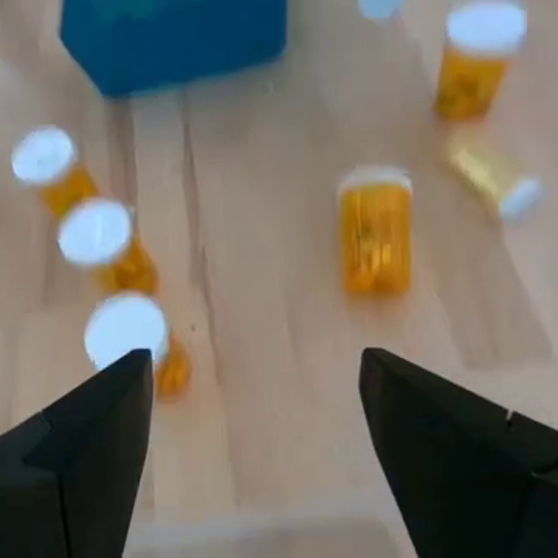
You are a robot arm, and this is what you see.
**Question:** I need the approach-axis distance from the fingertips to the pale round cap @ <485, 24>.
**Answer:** 9.5 inches.

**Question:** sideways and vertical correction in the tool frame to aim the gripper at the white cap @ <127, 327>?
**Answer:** Left by 2.1 inches; down by 2.4 inches.

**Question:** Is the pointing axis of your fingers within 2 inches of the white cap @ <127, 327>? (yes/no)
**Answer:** No.

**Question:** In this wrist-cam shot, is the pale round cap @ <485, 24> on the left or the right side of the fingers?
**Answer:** Right.

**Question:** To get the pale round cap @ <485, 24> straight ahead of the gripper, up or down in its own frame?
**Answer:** Up.

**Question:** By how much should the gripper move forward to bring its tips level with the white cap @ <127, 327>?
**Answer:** 5.7 inches.

